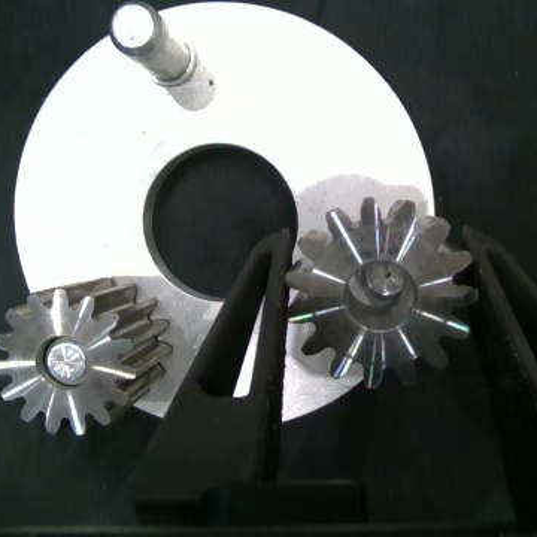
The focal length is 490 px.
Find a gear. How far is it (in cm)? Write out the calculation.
Pixel: (381, 296)
Endpoints: (375, 201), (388, 366)
Size in pixels = √((388 - 375)² + (366 - 201)²) = 166 px
Real size ≈ 3.6 cm
Depth = focal length · real size / size in pixels = 490 · 3.6 / 166 = 10.6 cm
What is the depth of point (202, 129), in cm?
15.5
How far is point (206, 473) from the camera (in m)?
0.066
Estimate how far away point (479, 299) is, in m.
0.102
